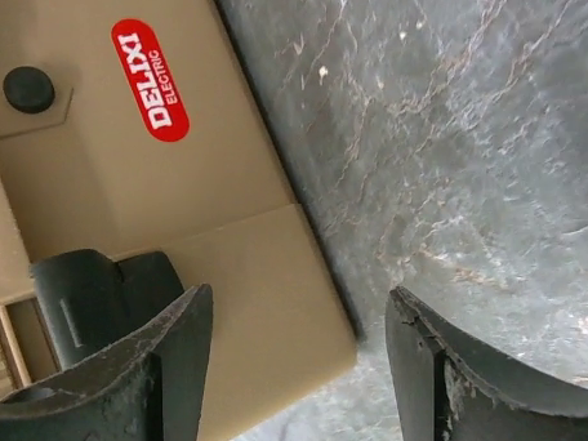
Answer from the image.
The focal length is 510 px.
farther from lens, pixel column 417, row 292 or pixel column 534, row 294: pixel column 417, row 292
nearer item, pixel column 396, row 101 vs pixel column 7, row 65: pixel column 396, row 101
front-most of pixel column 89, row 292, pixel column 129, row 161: pixel column 89, row 292
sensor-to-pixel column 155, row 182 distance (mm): 282
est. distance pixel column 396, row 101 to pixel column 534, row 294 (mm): 94
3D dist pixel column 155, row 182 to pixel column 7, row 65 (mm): 95
